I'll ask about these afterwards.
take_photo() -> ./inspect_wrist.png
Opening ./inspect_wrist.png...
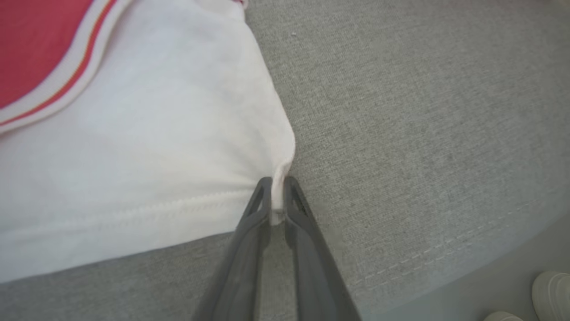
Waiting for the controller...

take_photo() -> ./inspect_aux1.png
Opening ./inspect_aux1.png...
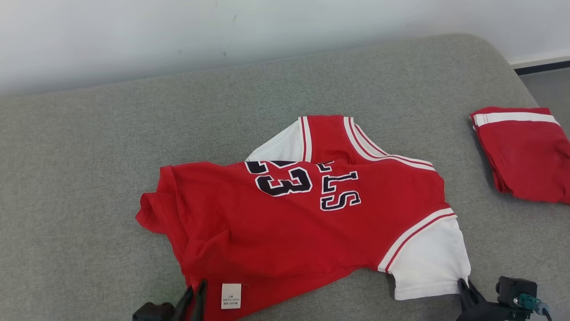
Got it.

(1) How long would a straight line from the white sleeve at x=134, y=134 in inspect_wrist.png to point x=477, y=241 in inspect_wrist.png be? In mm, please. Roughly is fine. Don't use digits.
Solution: one hundred seventy-three millimetres
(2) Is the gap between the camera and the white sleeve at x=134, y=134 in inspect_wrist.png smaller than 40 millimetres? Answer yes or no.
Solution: no
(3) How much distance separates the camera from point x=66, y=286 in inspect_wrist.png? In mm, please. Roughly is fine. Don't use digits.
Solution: eighty-eight millimetres
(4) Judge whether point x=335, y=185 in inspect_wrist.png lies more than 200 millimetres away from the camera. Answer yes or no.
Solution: no
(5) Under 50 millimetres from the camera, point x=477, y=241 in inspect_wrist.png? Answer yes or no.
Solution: no
